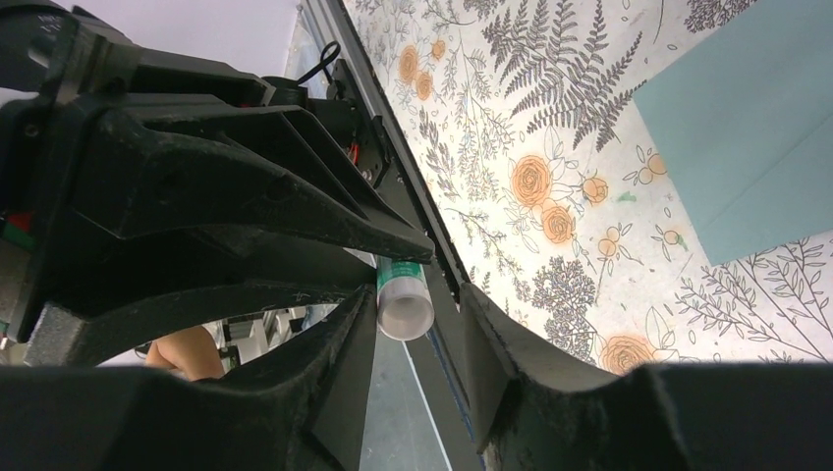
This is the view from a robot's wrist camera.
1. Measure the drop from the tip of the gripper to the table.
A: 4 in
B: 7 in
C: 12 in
B
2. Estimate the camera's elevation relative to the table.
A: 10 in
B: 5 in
A
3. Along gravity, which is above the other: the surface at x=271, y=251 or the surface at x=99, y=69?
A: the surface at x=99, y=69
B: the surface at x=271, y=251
A
